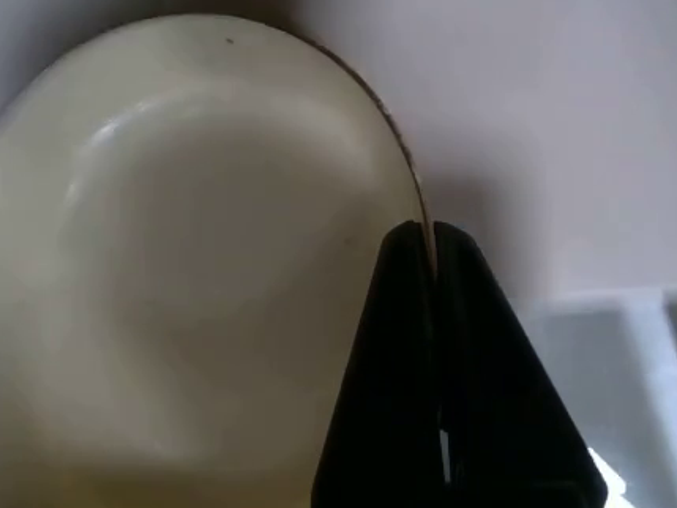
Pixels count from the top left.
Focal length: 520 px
camera to the spot at pixel column 172, row 325 distance pls
[1] 39 centimetres
[2] 18 centimetres
[2]
In this picture, how far from the camera is the spot at pixel column 592, row 152?
[1] 24 centimetres
[2] 17 centimetres
[2]
Please give distance of the spot at pixel column 480, row 127 from the spot at pixel column 592, row 152.
[1] 4 centimetres
[2] 2 centimetres
[1]
How far away does the spot at pixel column 71, row 392 sit from the point where this was shot?
[1] 17 centimetres
[2] 8 centimetres
[1]
Report the depth value at the spot at pixel column 207, row 257.
[1] 30 centimetres
[2] 17 centimetres
[2]
Find the distance between the spot at pixel column 95, row 305 and the camera.
[1] 18 centimetres
[2] 10 centimetres
[1]
what is distance of the spot at pixel column 128, row 470 to the camera
[1] 5 centimetres
[2] 17 centimetres
[3] 9 centimetres
[2]
